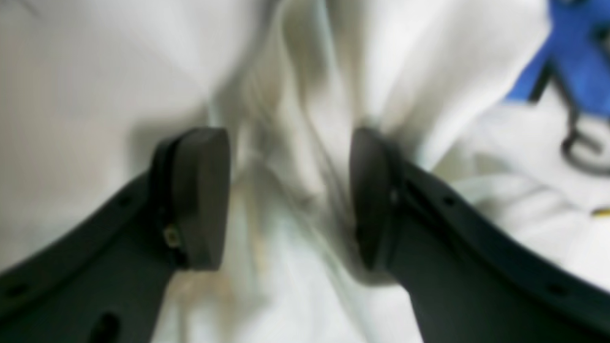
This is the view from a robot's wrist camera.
If I'm looking through this camera, how far away is pixel (5, 74)?
Options: 7 cm | 21 cm | 12 cm | 4 cm
12 cm
How much distance separates the camera from pixel (26, 175)?
Options: 12 cm | 21 cm | 37 cm | 64 cm
12 cm
Report the depth value at pixel (209, 15).
Options: 13 cm | 25 cm | 47 cm | 87 cm
13 cm
Estimate the distance between the camera and pixel (133, 60).
Options: 77 cm | 42 cm | 23 cm | 13 cm
13 cm
Roughly how far is pixel (133, 60) from pixel (209, 15) in the actual scene?
Options: 2 cm | 4 cm
4 cm
